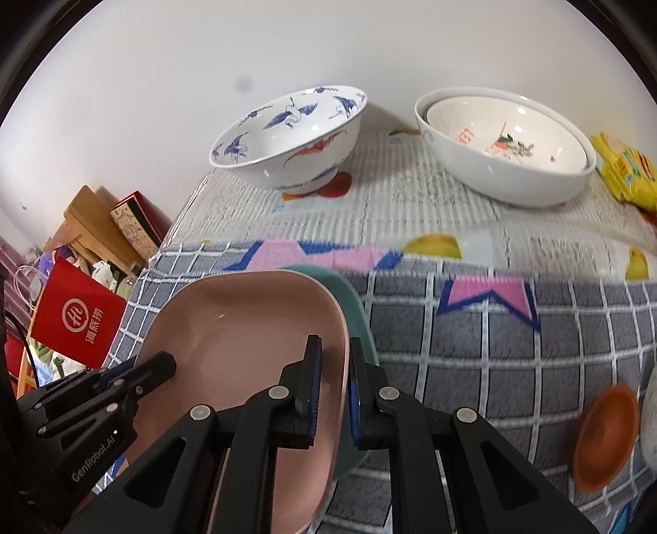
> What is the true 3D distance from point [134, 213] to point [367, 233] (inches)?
24.2
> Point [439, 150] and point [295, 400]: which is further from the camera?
point [439, 150]
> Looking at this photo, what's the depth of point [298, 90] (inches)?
10.9
